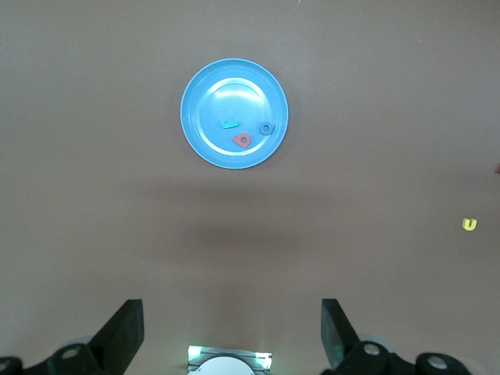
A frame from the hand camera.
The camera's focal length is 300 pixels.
The width across the blue plate works out to 20 cm.
